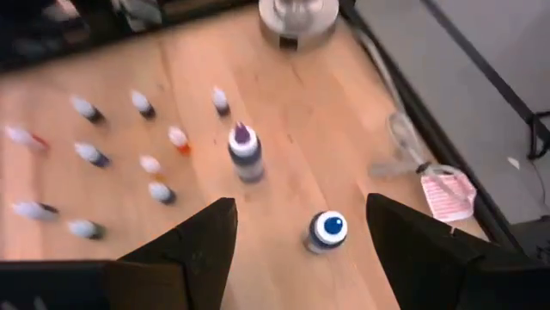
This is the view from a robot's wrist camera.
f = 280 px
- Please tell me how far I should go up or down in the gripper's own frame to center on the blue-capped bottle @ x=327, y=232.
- Down by 9.0 cm.
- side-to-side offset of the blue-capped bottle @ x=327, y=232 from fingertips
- Right by 3.4 cm.
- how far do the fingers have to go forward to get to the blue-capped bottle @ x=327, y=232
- 10.6 cm.
